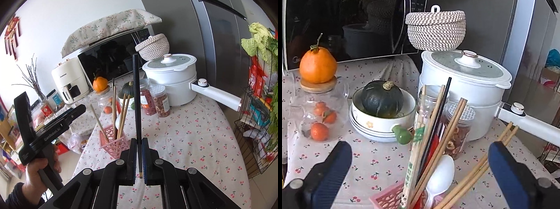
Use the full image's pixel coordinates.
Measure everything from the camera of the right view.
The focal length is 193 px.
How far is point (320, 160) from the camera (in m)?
0.330
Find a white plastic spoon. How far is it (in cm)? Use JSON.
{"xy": [442, 176], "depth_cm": 21.1}
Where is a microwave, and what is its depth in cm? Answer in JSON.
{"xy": [347, 17], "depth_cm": 44.8}
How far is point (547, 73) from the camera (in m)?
2.153
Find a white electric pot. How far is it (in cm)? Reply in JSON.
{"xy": [467, 89], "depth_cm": 38.4}
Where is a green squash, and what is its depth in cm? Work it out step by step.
Location: (382, 98)
Endpoints: (360, 97), (403, 100)
Span in the image = sqrt((403 - 360)^2 + (100 - 97)^2) = 43 px
Real span ≈ 9.5 cm
Depth = focal length * real span / span in the image = 193 * 9.5 / 43 = 42.6 cm
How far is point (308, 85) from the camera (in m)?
0.338
